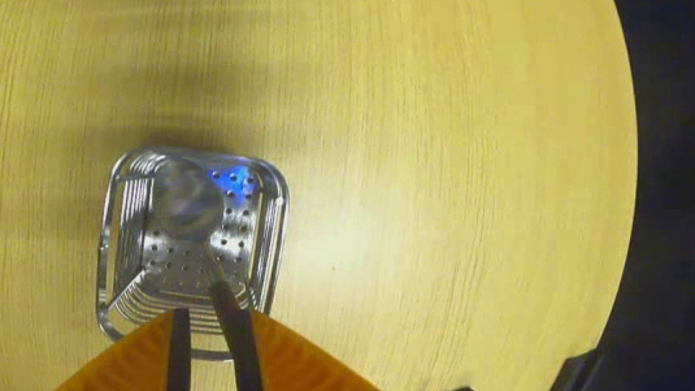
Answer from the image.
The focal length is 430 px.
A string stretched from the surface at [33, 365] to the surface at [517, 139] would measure 40.8 cm.
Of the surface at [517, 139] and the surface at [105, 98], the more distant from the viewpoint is the surface at [517, 139].
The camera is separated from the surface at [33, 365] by 22.6 cm.
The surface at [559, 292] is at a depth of 32.9 cm.
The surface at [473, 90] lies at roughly 29.9 cm from the camera.
